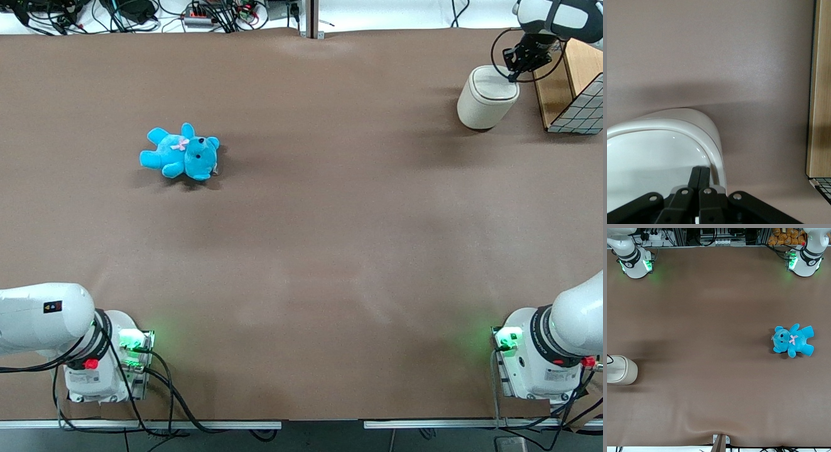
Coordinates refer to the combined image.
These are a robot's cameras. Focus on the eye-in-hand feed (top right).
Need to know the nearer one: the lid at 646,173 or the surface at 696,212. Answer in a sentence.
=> The nearer to the camera, of the lid at 646,173 and the surface at 696,212, is the surface at 696,212.
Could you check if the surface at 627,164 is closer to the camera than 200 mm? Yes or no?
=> yes
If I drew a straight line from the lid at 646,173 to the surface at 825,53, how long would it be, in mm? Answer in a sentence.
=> distance from the lid at 646,173 to the surface at 825,53 is roughly 264 mm
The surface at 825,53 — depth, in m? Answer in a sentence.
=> The z-distance from the camera to the surface at 825,53 is 0.247 m.
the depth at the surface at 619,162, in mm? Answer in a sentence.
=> Relative to the camera, the surface at 619,162 sits at a depth of 152 mm.
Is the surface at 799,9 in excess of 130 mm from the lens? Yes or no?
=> yes
